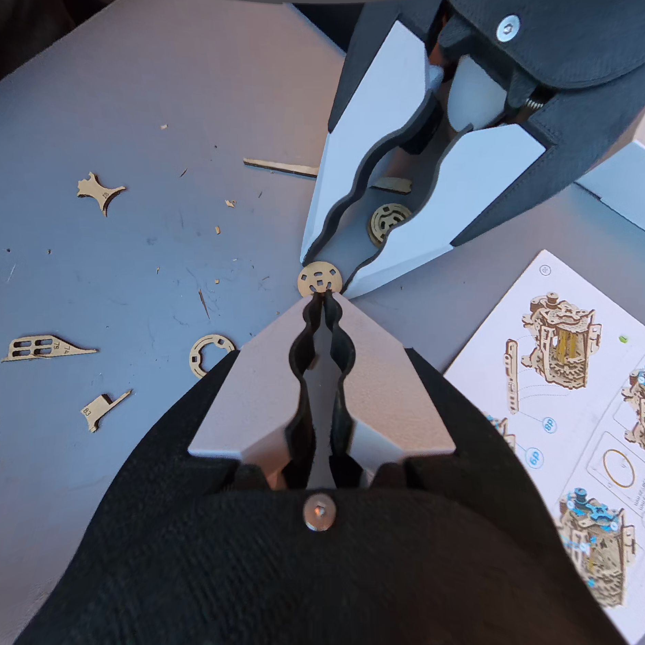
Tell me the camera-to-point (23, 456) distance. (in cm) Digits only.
14.8
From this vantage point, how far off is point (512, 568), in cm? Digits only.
4.4
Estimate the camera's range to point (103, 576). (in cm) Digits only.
4.6
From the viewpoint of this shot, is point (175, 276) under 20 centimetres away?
Yes.
